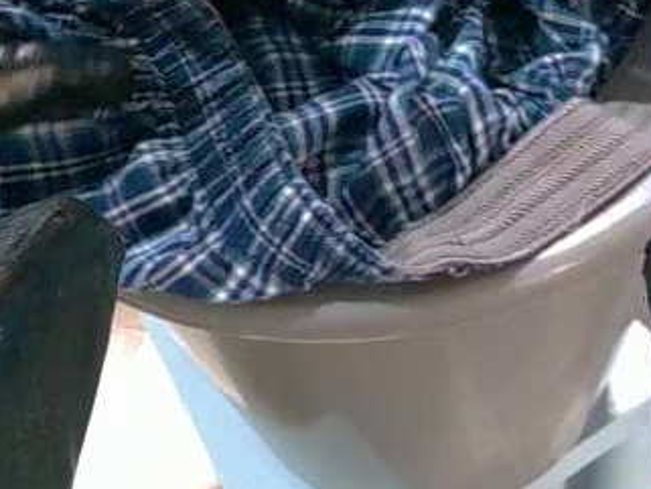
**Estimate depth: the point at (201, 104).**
around 24.8 cm

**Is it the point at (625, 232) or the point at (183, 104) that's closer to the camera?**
the point at (625, 232)

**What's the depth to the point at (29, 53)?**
around 24.1 cm

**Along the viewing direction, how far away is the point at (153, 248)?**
around 22.2 cm

